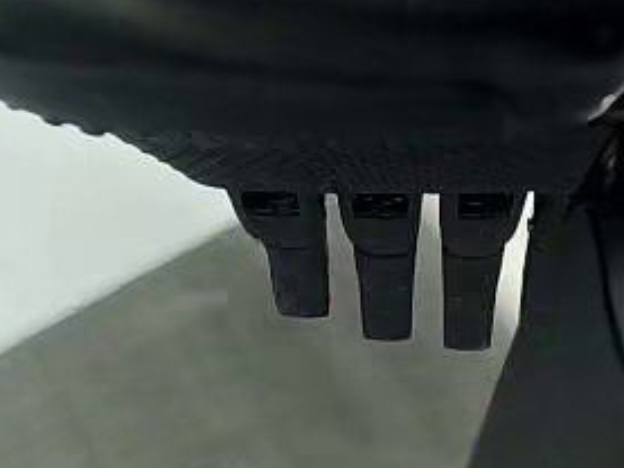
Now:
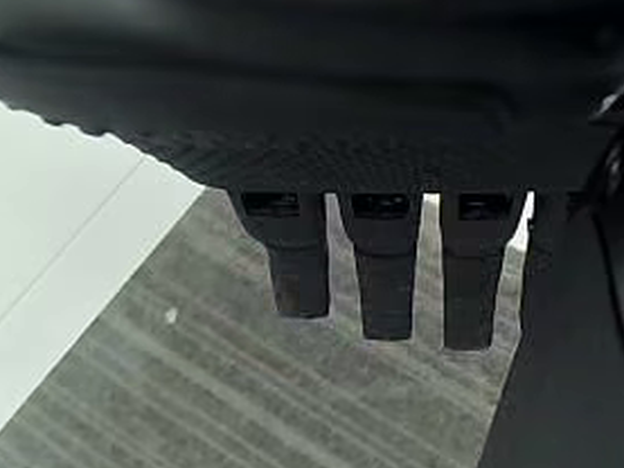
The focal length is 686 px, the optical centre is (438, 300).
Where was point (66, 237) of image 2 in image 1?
hidden
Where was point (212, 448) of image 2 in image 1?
[242, 411]
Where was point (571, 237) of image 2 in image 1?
on the gripper
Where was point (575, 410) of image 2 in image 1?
on the gripper
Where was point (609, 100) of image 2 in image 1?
on the gripper
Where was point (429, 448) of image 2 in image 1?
out of view
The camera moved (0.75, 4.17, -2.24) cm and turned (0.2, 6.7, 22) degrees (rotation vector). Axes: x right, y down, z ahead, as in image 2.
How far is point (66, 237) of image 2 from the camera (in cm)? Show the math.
Match in image 1: hidden, so can't triangulate
Depth ≈ 60.8 cm
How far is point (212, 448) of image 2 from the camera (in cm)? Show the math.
Match in image 1: (242, 411)
Lens distortion: small
With the camera's turn undone = (242, 411) rotated by (-0.2, -6.7, -22) degrees = (213, 501)
Shift in y = 501 - 448 = 53 px
Pixels from centre = 501 - 300 = 201 px
Depth = (focal length × move down - pixels from centre × move ahead) / shift = (686 × 4.17 - 201 × (-2.24)) / 53 = (2860.62 - (-450.24)) / 53 = 3310.86 / 53 = 62.5 cm
